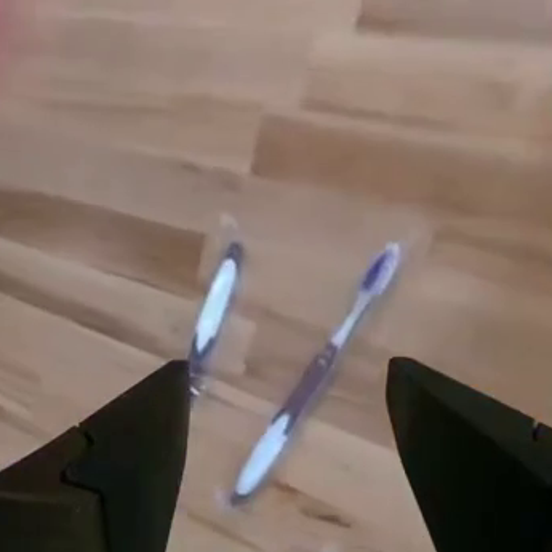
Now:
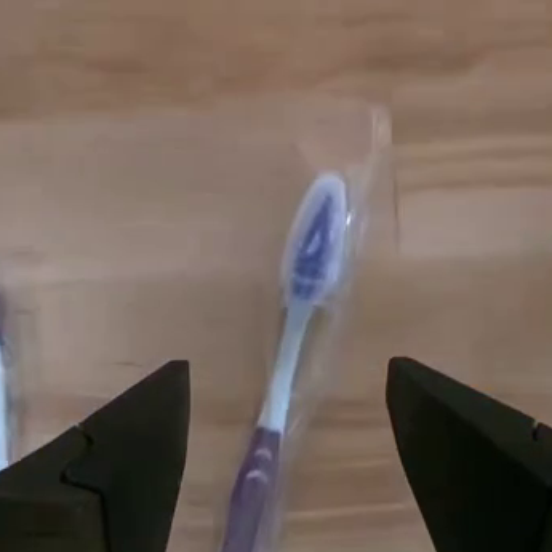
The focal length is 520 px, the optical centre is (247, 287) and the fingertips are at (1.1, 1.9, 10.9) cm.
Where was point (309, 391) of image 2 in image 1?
[357, 333]
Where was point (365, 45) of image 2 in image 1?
[432, 192]
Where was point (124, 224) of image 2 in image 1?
[303, 235]
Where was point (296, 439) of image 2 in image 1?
[344, 353]
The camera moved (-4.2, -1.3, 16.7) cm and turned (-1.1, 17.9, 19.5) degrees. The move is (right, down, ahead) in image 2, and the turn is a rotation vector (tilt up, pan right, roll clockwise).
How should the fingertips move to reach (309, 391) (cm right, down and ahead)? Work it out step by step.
Same point in image 1: (357, 333)
Lens distortion: small
Corrected for the turn = (357, 333) rotated by (1.1, -17.9, -19.5) degrees = (203, 311)
Disparity in x = 203 − 309 = -106 px
Pixels from centre = 203 − 247 = -44 px
Depth = (focal length × move right − pixels from centre × move ahead) / disparity = (520 × (-4.2) − (-44) × 16.7) / (-106) = (-2184 − (-734.8)) / (-106) = -1449.2 / (-106) = 13.7 cm
Right of the camera = (x − centre x) × depth / focal length = (309 − 247) × 13.7 / 520 = 1.6 cm
Down from the camera = (y − centre y) × depth / focal length = (391 − 287) × 13.7 / 520 = 2.7 cm
From the fingertips = (right, down, depth) − fingertips = (1.6, 2.7, 13.7) − (1.1, 1.9, 10.9) = (0.5, 0.8, 2.8) cm
Between the fingers? no
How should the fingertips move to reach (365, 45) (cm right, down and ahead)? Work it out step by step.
Same point in image 1: (432, 192)
Lens distortion: small
Corrected for the turn = (432, 192) rotated by (1.1, -17.9, -19.5) degrees = (224, 159)
Disparity in x = 224 − 365 = -141 px
Pixels from centre = 224 − 247 = -23 px
Depth = (focal length × move right − pixels from centre × move ahead) / disparity = (520 × (-4.2) − (-23) × 16.7) / (-141) = (-2184 − (-384.1)) / (-141) = -1799.9 / (-141) = 12.8 cm
Right of the camera = (x − centre x) × depth / focal length = (365 − 247) × 12.8 / 520 = 2.9 cm
Down from the camera = (y − centre y) × depth / focal length = (45 − 287) × 12.8 / 520 = -6.0 cm
From the fingertips = (right, down, depth) − fingertips = (2.9, -6.0, 12.8) − (1.1, 1.9, 10.9) = (1.8, -7.9, 1.9) cm
Between the fingers? no
